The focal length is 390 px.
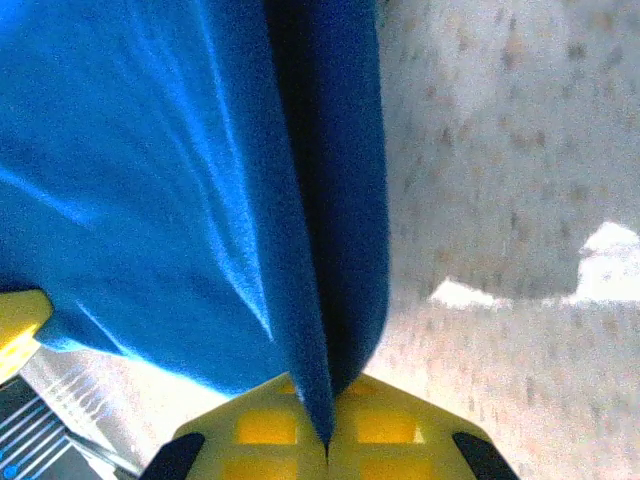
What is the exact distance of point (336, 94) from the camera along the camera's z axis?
0.256 ft

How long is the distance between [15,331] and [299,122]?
203 mm

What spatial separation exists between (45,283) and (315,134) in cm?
19.7

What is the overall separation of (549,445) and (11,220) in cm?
23.8

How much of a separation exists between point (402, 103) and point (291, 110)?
0.90 inches

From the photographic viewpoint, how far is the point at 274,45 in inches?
2.99

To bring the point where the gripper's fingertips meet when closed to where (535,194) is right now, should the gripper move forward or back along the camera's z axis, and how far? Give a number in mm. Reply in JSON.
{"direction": "back", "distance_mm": 19}

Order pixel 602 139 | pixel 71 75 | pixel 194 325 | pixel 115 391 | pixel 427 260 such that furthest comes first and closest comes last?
pixel 115 391, pixel 194 325, pixel 71 75, pixel 427 260, pixel 602 139

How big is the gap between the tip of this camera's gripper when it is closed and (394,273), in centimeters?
3.4

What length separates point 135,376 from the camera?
28.0 centimetres

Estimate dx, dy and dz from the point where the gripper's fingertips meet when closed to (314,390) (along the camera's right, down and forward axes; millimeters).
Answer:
(-3, -6, -16)

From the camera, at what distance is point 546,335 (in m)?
0.089

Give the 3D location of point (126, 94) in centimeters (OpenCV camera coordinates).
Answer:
(-5.5, -4.2, 10.9)

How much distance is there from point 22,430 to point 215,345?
0.768 meters

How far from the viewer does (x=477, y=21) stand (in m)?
0.064

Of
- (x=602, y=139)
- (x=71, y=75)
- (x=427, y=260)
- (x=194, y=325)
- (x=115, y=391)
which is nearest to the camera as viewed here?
(x=602, y=139)

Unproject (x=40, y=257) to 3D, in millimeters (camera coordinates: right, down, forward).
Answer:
(-141, 7, 195)

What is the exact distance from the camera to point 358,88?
0.077 meters

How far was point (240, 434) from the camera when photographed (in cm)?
6.7

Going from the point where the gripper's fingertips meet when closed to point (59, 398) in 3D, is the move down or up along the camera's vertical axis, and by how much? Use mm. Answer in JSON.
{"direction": "down", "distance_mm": 180}

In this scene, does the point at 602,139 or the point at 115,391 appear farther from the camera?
the point at 115,391

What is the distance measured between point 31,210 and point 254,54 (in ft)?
0.513

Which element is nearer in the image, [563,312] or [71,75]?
[563,312]

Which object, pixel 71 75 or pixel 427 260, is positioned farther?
pixel 71 75

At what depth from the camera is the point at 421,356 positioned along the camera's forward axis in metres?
0.114

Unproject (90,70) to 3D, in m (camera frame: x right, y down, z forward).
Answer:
(-0.066, -0.049, 0.110)

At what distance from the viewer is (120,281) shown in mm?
170
